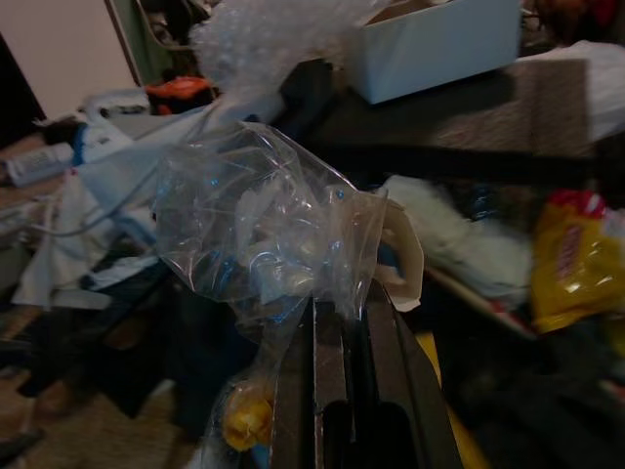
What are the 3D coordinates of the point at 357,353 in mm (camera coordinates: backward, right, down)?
(-84, 9, 26)

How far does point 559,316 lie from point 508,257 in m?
0.04

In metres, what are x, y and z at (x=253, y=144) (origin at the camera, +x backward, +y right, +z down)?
(-0.131, -0.020, -0.028)

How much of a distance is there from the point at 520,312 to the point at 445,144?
0.11 m

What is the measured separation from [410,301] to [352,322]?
2.9 centimetres

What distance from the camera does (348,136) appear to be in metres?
0.23

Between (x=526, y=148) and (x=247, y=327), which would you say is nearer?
(x=247, y=327)

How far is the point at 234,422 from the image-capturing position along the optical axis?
93 millimetres

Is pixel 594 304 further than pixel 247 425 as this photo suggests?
Yes

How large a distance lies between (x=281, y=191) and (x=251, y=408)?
57 millimetres

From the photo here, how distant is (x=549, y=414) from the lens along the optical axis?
20.7cm

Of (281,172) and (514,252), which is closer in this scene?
(281,172)

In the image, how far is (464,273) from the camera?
24.7cm

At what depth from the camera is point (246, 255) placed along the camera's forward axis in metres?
0.11

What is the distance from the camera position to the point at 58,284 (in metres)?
0.31

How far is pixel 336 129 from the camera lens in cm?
23.7

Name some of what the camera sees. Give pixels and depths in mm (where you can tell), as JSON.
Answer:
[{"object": "crumpled clear plastic bag", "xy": [269, 225]}, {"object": "yellow packet", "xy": [571, 260], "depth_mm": 226}]

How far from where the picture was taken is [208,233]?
124 millimetres
